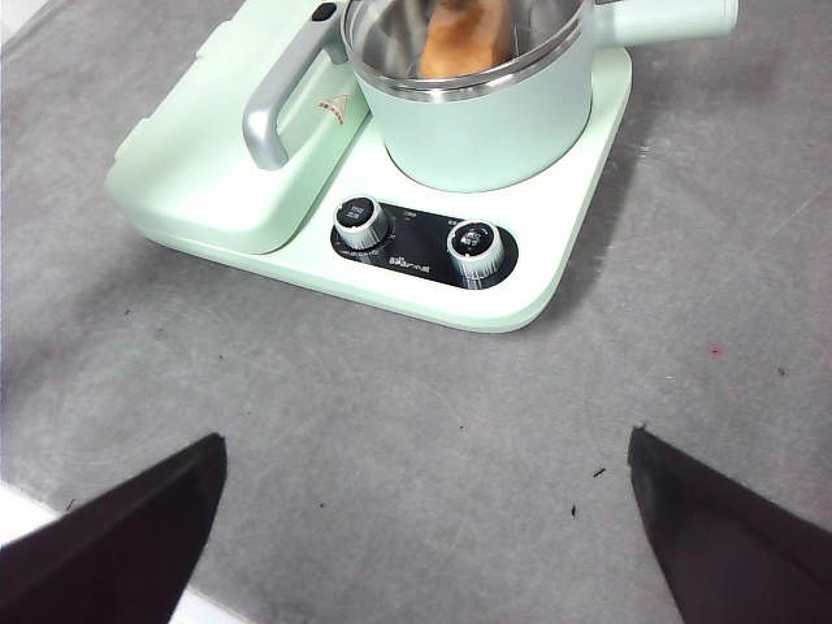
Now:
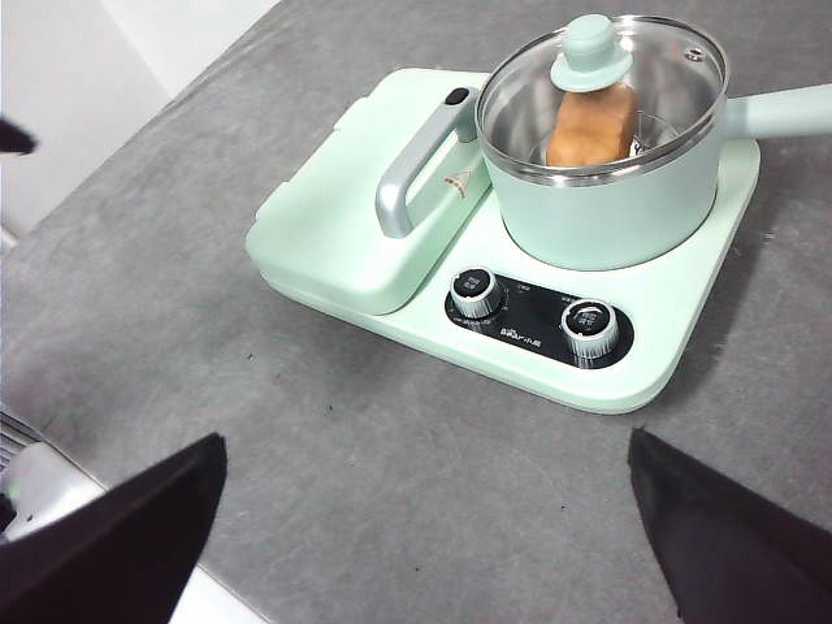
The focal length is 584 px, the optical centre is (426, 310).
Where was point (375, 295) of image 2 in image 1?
[254, 234]
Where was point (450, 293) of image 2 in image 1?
[335, 225]
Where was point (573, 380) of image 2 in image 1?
[464, 302]
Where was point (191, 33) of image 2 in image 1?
out of view
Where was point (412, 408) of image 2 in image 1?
[308, 349]
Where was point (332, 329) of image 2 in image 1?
[216, 276]
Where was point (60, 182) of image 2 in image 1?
out of view
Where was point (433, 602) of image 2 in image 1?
[340, 535]
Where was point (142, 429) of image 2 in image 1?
[13, 401]
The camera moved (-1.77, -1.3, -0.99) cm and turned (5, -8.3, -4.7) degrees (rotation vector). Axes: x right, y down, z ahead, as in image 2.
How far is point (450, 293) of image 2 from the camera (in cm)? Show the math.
Same point in image 1: (335, 225)
Lens distortion: small
Corrected for the turn = (335, 225) rotated by (-5, 8.3, 4.7) degrees = (426, 274)
Parallax in x = 426 - 450 = -24 px
Pixels from centre = 426 - 426 = 0 px
Depth = (focal length * move right - pixels from centre * move ahead) / parallax = (584 * (-1.77) - 0 * (-0.99)) / (-24) = (-1033.68 - 0) / (-24) = -1033.68 / (-24) = 43.1 cm
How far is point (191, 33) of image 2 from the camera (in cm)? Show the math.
Same point in image 1: out of view, so can't triangulate
Estimated depth: about 127.3 cm
